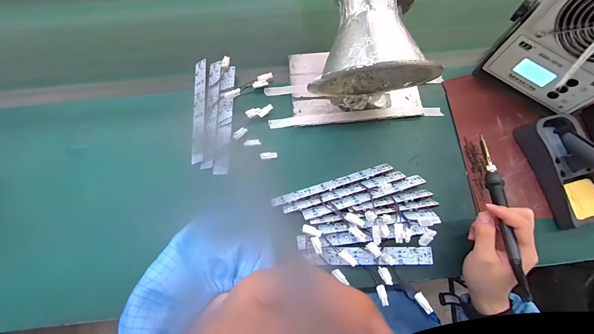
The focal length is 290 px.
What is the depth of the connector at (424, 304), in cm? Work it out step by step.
Edge pixels: (416, 293), (431, 313)
Actual span across the line of sight ≈ 3.4 cm
Span in the image = √((431 - 416)² + (313 - 293)²) = 25 px
Distance = focal length · actual span / span in the image = 290 · 3.4 / 25 = 39.4 cm
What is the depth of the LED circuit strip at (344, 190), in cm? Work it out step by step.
Edge pixels: (282, 210), (403, 173)
Actual span across the line of sight ≈ 19.3 cm
Span in the image = √((403 - 282)² + (210 - 173)²) = 127 px
Distance = focal length · actual span / span in the image = 290 · 19.3 / 127 = 44.1 cm
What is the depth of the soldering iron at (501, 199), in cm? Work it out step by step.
Edge pixels: (480, 136), (532, 301)
Actual span across the line of sight ≈ 22.8 cm
Span in the image = √((532 - 480)² + (301 - 136)²) = 173 px
Distance = focal length · actual span / span in the image = 290 · 22.8 / 173 = 38.2 cm
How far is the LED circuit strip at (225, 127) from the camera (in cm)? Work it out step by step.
Edge pixels: (228, 67), (220, 175)
Actual span across the line of sight ≈ 17.7 cm
Span in the image = √((228 - 220)² + (175 - 67)²) = 108 px
Distance = focal length · actual span / span in the image = 290 · 17.7 / 108 = 47.5 cm
